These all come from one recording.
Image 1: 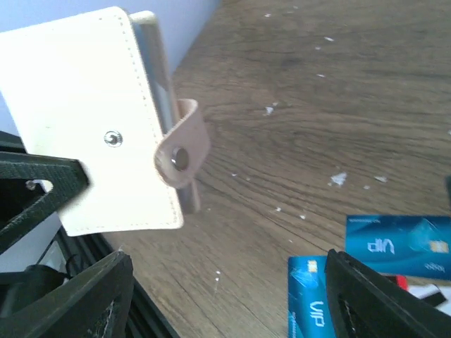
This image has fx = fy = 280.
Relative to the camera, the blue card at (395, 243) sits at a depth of 25 cm.
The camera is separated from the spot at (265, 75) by 46 cm.
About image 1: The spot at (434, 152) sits 26 cm from the camera.
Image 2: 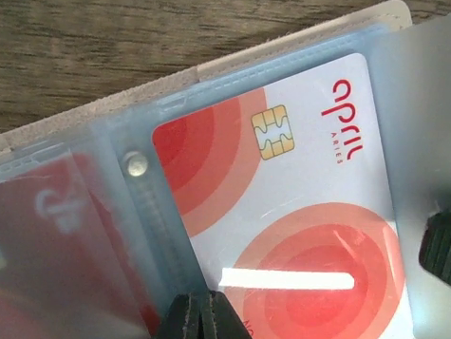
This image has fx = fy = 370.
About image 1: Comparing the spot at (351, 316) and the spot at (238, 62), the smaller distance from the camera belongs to the spot at (351, 316).
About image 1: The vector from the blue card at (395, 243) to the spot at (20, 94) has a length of 30 cm.
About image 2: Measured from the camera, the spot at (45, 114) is 8 cm away.
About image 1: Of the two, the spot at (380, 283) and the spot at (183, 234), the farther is the spot at (183, 234).
